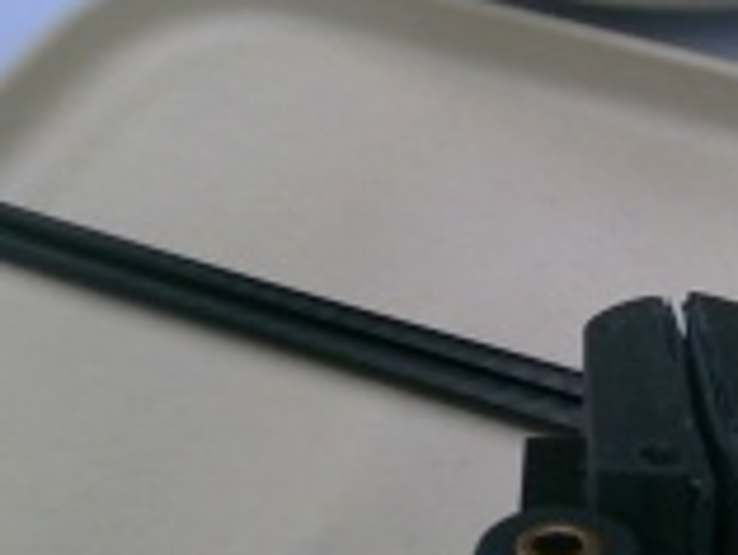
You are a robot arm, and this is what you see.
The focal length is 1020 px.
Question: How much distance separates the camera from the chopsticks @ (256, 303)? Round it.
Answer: About 0.17 m

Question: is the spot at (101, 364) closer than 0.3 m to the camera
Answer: Yes

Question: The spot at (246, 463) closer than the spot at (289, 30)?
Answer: Yes

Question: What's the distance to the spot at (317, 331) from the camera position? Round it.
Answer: About 0.16 m

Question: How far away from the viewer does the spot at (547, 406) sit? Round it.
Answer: About 0.15 m

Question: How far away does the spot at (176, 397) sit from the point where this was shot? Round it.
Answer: About 0.16 m

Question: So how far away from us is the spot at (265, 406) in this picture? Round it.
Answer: About 0.16 m

